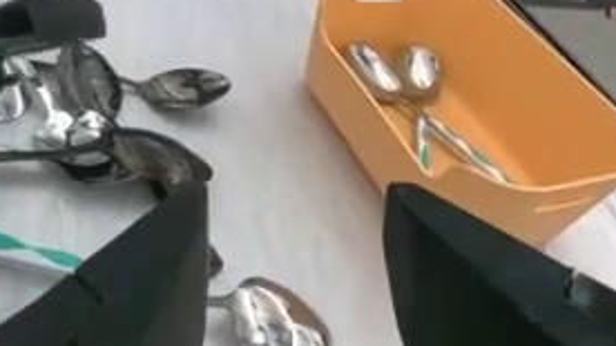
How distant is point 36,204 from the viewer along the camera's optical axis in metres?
0.358

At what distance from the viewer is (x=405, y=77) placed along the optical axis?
1.699ft

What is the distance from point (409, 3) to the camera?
52.1 cm

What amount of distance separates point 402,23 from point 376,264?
0.200m

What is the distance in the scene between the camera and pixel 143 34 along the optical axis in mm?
483

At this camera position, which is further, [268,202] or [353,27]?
[353,27]

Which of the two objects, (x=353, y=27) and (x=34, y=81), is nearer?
(x=34, y=81)

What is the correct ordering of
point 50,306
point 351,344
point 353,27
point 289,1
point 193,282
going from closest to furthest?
point 50,306 < point 193,282 < point 351,344 < point 353,27 < point 289,1

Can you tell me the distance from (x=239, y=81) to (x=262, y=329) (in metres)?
0.196

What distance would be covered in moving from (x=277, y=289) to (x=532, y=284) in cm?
28.5

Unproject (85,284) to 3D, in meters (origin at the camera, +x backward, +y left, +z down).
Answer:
(-0.071, 0.022, 0.011)

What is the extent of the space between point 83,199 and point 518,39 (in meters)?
0.305

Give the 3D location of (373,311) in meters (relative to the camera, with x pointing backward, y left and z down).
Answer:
(-0.388, -0.032, 0.070)

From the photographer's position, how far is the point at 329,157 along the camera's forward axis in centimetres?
46.1

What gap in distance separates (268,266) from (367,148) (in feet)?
0.332

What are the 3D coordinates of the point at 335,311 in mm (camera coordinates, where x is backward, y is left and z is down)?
(-379, -12, 69)

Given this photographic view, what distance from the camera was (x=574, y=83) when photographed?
0.469 meters

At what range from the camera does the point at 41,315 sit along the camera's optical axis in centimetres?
6.5

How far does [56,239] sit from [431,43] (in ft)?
1.031

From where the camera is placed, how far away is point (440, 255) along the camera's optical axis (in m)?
0.088

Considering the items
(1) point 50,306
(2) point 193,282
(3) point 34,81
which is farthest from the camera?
(3) point 34,81

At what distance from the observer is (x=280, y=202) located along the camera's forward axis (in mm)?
419

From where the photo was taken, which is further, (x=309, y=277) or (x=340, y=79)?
(x=340, y=79)
